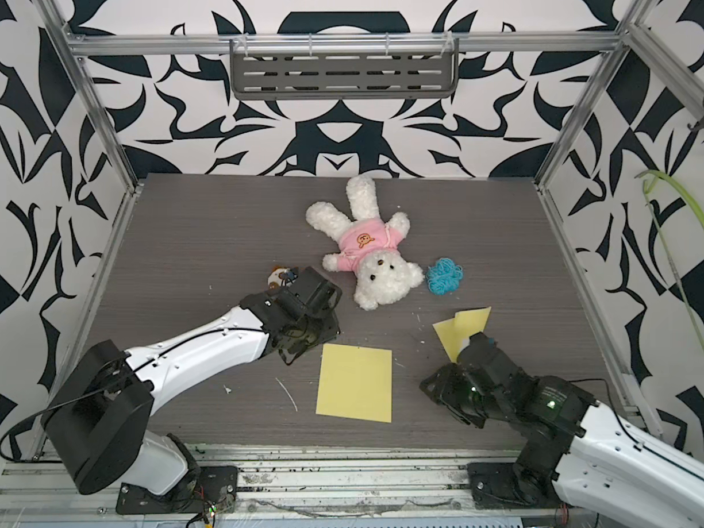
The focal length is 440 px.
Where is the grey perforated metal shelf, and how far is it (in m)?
(307, 67), 0.968 m
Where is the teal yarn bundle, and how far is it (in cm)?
(444, 278), 100.0 cm
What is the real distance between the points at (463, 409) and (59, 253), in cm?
86.6
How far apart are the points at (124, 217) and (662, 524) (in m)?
1.232
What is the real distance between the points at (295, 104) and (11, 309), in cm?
73.8
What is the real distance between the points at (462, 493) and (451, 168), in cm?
80.5
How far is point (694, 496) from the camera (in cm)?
46.3
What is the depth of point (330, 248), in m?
1.057
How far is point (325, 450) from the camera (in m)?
0.809
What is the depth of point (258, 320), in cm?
58.4
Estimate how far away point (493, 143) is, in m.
1.182
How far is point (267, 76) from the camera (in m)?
1.016
